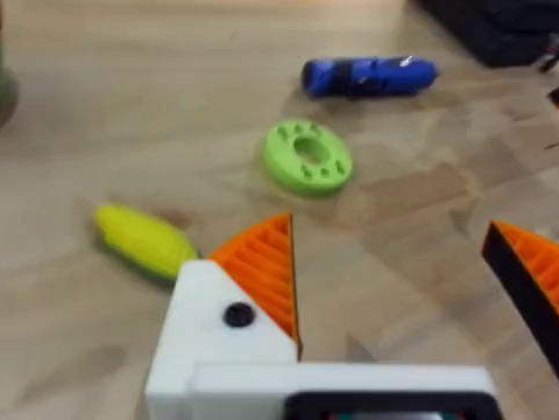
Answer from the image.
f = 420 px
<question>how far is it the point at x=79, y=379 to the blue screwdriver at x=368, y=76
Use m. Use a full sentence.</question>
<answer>The actual distance between the point at x=79, y=379 and the blue screwdriver at x=368, y=76 is close to 0.417 meters.</answer>
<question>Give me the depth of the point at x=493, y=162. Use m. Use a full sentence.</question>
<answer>The point at x=493, y=162 lies at roughly 0.547 meters from the camera.</answer>
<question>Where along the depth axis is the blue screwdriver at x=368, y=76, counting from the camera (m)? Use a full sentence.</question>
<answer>From the look of it, the blue screwdriver at x=368, y=76 is 0.495 meters from the camera.</answer>
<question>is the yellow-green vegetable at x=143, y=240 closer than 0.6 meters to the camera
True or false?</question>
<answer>True.</answer>
